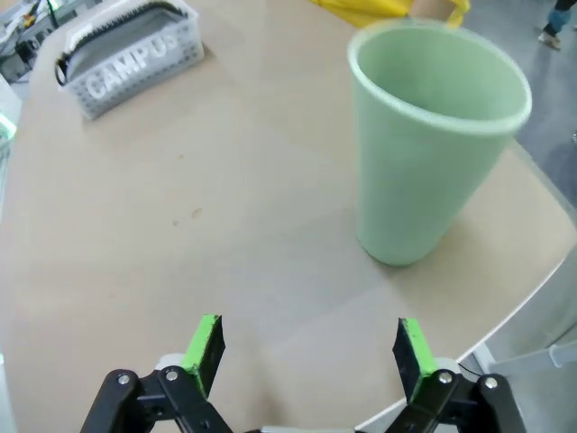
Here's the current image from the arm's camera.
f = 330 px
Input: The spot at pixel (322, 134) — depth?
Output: 32.1 centimetres
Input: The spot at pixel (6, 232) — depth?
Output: 32.5 centimetres
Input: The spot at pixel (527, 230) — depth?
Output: 24.2 centimetres
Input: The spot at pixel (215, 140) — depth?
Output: 33.7 centimetres
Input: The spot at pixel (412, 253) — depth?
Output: 22.1 centimetres
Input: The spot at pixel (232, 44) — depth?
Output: 43.8 centimetres
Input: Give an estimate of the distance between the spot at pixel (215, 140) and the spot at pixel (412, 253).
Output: 23.2 centimetres
